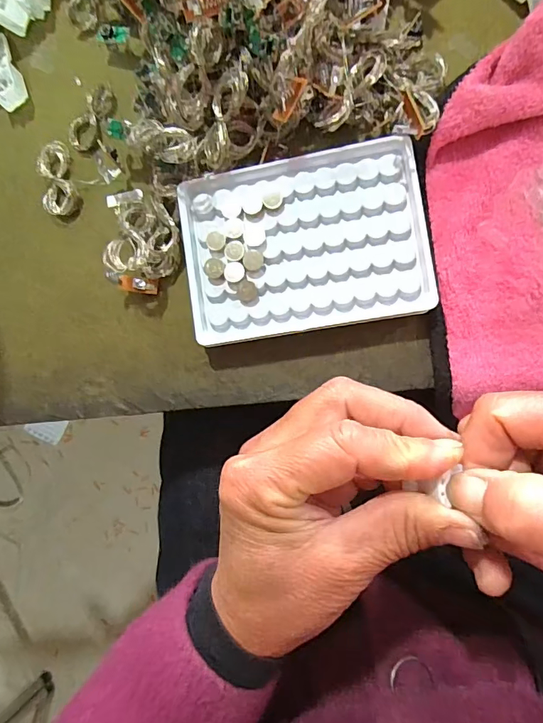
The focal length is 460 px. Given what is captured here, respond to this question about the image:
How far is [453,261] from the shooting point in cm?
24.5

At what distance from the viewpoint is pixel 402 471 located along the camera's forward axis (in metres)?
0.173

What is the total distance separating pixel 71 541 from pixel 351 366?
1048 mm

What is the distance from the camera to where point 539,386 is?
237 millimetres

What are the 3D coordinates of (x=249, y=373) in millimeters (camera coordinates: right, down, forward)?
(-13, 7, 264)

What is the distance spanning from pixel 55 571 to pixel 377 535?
1.131 metres

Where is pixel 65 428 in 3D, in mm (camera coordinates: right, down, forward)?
(-475, 155, 1051)

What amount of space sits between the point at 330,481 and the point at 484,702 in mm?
156

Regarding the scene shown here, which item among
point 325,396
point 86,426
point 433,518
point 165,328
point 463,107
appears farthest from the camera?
point 86,426

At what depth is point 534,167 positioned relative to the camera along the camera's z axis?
24.1 cm

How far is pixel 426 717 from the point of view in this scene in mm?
218

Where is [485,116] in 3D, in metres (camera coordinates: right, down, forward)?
(0.109, -0.125, 0.231)

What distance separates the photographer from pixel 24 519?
41.48 inches

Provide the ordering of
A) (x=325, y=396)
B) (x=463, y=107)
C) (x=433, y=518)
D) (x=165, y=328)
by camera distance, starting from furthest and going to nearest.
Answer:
1. (x=165, y=328)
2. (x=463, y=107)
3. (x=325, y=396)
4. (x=433, y=518)

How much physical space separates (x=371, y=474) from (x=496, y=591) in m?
0.071

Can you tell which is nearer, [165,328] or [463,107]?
[463,107]

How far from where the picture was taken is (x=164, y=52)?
241mm

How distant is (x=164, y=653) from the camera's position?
203mm

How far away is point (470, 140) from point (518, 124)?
25mm

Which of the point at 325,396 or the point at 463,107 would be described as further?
the point at 463,107

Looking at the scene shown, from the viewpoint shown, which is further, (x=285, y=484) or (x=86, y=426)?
(x=86, y=426)

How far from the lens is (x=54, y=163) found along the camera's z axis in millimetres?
284

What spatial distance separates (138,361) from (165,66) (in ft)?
0.533
